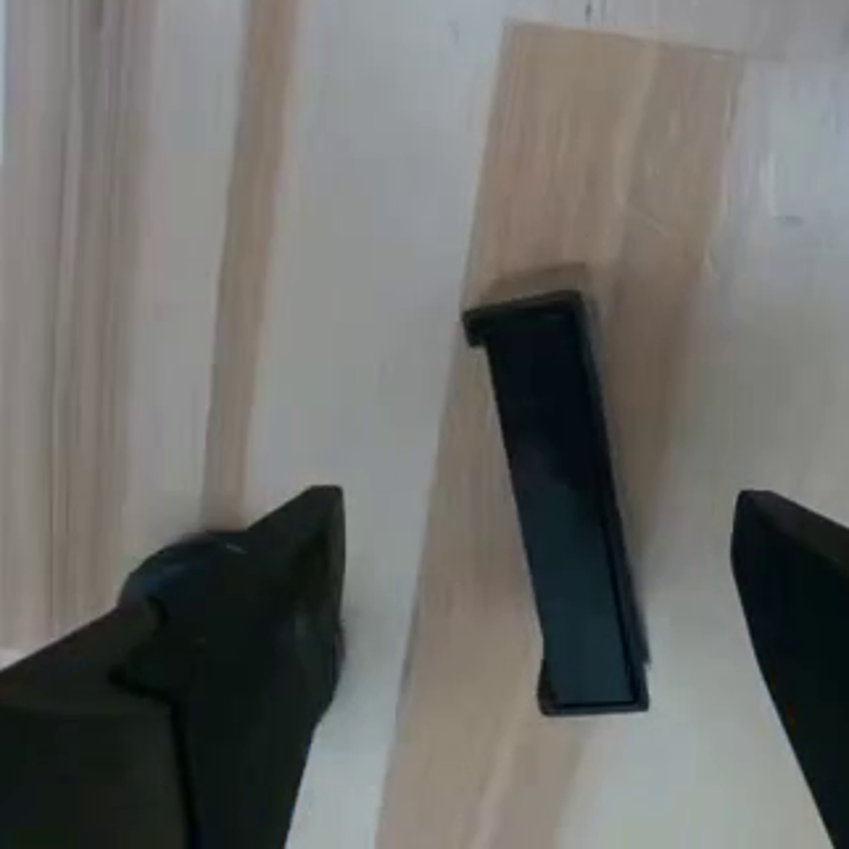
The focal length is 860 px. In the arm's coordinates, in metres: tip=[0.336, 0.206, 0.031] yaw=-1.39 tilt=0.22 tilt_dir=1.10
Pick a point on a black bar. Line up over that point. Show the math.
Black bar: pixel (557, 504)
Going straight down, the gripper lands at: (546, 506)
Offset right in the picture ≈ 0.001 m
Offset up in the picture ≈ 0.000 m
Picture right, in the arm's axes = (cos(yaw), sin(yaw)) = (cos(-1.39), sin(-1.39)) = (0.180, -0.984)
Picture up, in the arm's axes = (-sin(yaw), cos(yaw)) = (0.984, 0.180)
Move = offset right * picture right + offset up * picture up = 0.001 * (0.180, -0.984) + 0.000 * (0.984, 0.180) = (0.000, -0.001) m
Target = tip + move = (0.336, 0.206) + (0.000, -0.001) = (0.336, 0.205) m
Length of the move = sqrt(0.000^2 + (-0.001)^2) = 0.001 m
Lined up to begin with (within 0.02 m)? 0.001 < 0.02, so yes
